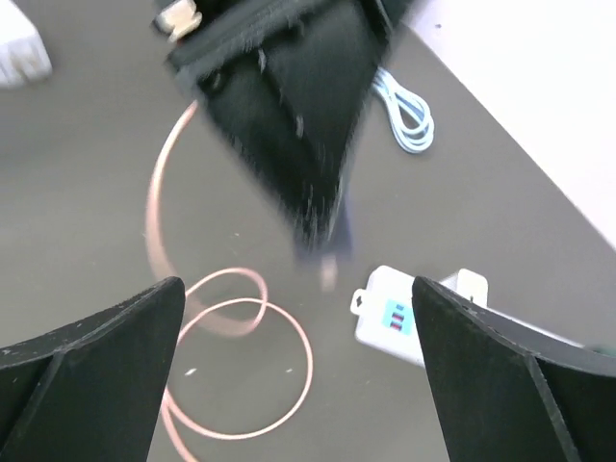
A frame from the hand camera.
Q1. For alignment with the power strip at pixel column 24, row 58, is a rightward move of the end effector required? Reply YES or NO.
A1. NO

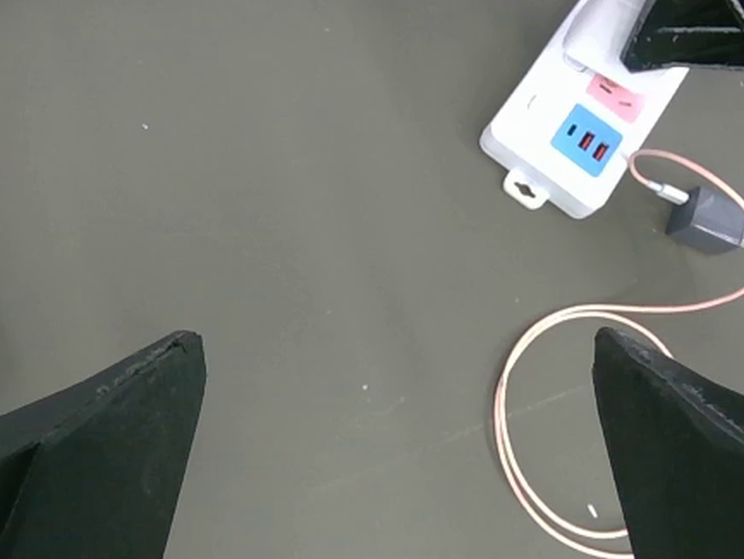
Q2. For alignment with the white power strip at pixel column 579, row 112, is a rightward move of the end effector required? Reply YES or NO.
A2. YES

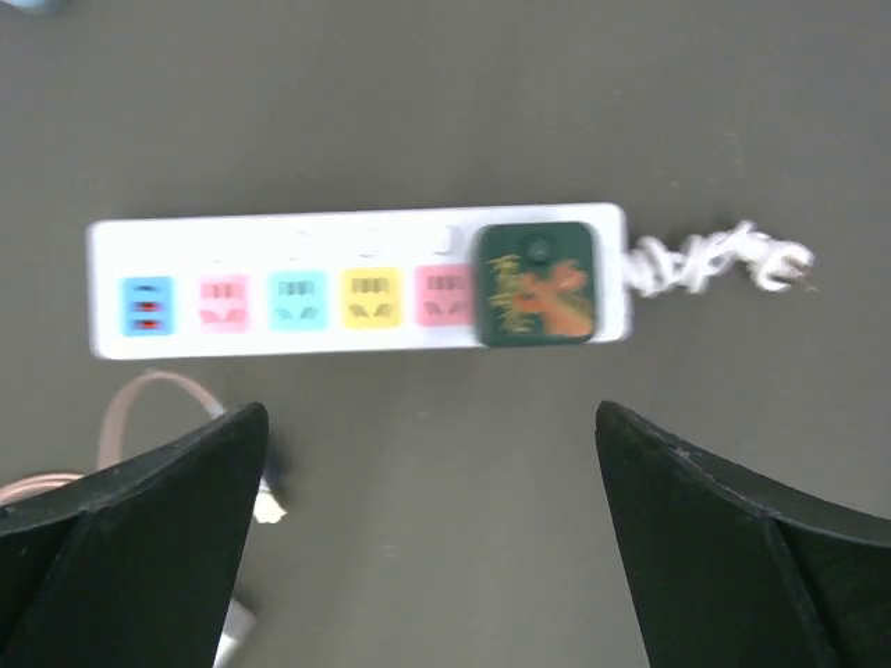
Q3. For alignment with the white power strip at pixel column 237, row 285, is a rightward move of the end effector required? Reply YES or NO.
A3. NO

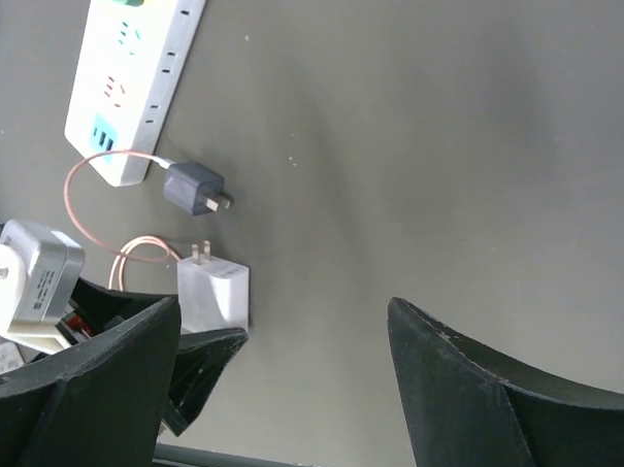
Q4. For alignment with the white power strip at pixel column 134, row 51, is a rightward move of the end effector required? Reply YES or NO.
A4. NO

